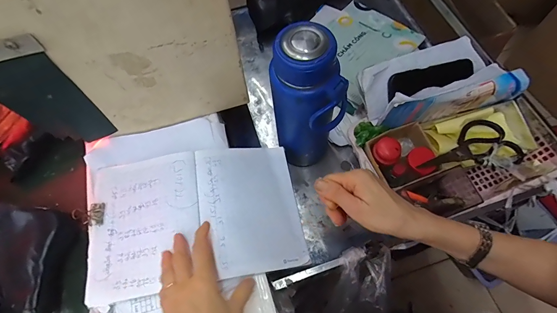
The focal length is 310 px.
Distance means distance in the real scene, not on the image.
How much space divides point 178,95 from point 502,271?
48.9 centimetres

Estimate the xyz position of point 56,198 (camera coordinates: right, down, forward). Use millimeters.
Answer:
(-379, 72, 524)

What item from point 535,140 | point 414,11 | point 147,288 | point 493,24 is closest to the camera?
point 147,288

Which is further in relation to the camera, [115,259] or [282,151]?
[282,151]

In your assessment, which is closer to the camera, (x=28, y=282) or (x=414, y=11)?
(x=28, y=282)

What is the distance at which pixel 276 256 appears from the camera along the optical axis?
17.52 inches

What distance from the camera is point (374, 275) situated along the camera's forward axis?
46.0cm

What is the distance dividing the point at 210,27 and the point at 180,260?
0.300 meters

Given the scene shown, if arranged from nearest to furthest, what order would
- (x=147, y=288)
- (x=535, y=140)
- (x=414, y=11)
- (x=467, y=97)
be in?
(x=147, y=288), (x=467, y=97), (x=535, y=140), (x=414, y=11)

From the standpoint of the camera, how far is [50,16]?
323 millimetres

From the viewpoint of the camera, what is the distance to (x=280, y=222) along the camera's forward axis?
0.477 meters

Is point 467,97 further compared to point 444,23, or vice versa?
point 444,23

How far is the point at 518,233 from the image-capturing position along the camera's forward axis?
3.651ft

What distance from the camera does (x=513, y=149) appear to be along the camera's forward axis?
0.539 metres

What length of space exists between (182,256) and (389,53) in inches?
25.09

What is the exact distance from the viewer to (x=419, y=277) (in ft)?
3.465

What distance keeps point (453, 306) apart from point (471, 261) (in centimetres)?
85.8

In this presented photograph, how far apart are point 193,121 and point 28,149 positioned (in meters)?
0.286

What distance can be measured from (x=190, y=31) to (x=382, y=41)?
519 millimetres

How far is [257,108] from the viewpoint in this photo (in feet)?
2.282

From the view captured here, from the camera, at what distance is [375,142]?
1.768ft

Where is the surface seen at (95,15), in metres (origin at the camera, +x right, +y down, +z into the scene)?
(-0.201, -0.156, 0.337)

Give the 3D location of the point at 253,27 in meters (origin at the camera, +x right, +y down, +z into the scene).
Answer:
(-0.064, -0.330, 0.778)
